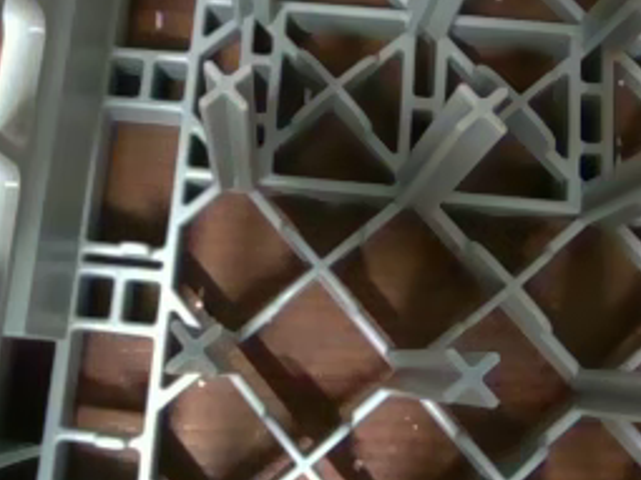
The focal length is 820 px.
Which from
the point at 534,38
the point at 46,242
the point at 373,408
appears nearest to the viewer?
the point at 46,242

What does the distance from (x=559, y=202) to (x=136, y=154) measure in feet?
0.42

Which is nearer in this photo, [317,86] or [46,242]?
[46,242]

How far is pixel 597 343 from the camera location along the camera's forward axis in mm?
255

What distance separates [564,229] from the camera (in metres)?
0.25

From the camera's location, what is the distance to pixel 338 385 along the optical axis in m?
0.25

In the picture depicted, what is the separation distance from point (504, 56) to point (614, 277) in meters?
0.07

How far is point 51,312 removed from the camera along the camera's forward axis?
213mm

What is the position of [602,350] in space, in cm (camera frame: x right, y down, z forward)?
(8.3, 3.2, 25.5)

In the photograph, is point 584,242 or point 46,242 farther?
point 584,242

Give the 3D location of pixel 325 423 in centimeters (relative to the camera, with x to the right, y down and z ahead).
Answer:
(0.1, 5.4, 24.8)

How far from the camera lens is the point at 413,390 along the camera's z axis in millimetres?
205

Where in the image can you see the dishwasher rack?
[493, 116]

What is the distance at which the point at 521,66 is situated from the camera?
0.848 ft

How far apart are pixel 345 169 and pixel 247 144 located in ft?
0.24

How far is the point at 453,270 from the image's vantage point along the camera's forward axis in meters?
0.26

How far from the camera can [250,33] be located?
247mm

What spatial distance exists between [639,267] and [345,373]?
0.300 feet
